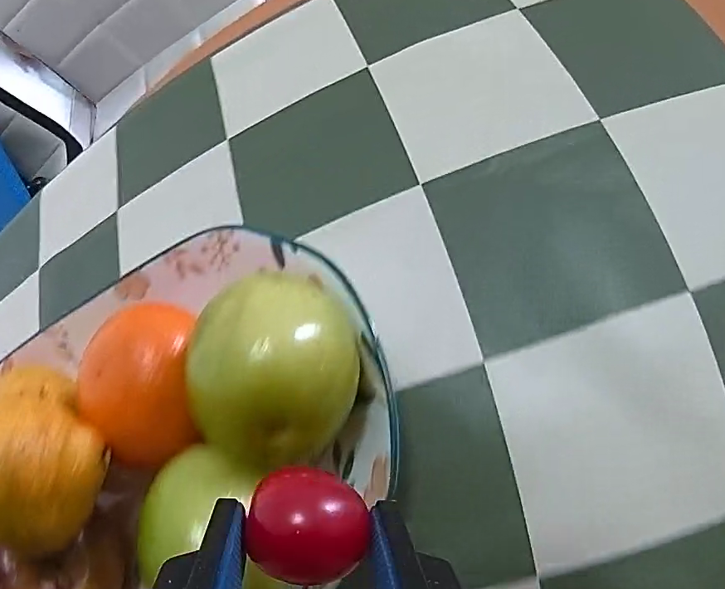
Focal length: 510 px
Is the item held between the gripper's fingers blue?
No, it is red.
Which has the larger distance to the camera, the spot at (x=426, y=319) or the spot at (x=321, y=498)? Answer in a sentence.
As for the spot at (x=426, y=319) and the spot at (x=321, y=498), the farther away is the spot at (x=426, y=319).
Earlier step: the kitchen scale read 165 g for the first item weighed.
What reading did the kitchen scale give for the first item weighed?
165 g
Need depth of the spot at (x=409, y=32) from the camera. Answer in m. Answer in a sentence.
Measured from the camera, the spot at (x=409, y=32) is 0.230 m away.
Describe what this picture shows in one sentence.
A gripper holds a small shiny red object over a patterned dish of green, orange and yellow fruit on a green and white checkered surface.
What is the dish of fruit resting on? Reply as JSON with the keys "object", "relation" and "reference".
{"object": "dish of fruit", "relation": "on", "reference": "green and white checkered surface"}
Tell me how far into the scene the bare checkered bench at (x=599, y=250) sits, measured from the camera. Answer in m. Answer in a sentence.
The scene depth at the bare checkered bench at (x=599, y=250) is 0.168 m.
